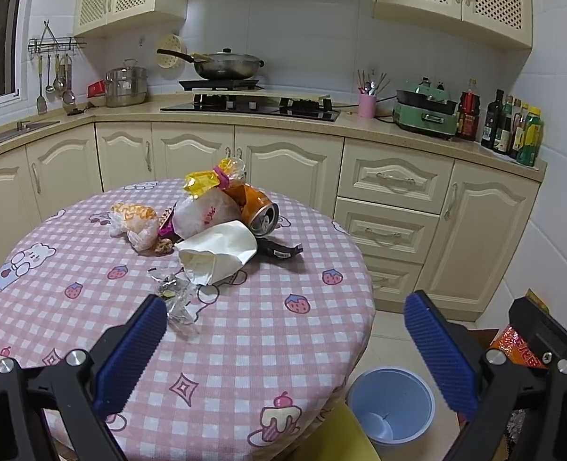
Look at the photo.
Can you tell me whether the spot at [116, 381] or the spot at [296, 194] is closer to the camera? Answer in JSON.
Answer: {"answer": "spot at [116, 381]"}
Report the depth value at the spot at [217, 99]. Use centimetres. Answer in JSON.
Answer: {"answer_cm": 122.4}
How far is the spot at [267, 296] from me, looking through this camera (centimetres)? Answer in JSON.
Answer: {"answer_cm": 32.3}
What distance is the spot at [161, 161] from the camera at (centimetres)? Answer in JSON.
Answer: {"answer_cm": 117.4}
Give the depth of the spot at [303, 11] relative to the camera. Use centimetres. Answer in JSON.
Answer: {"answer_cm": 119.1}
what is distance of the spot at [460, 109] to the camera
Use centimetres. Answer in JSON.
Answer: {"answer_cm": 107.1}
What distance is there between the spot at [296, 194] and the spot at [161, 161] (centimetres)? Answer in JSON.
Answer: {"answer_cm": 61.4}
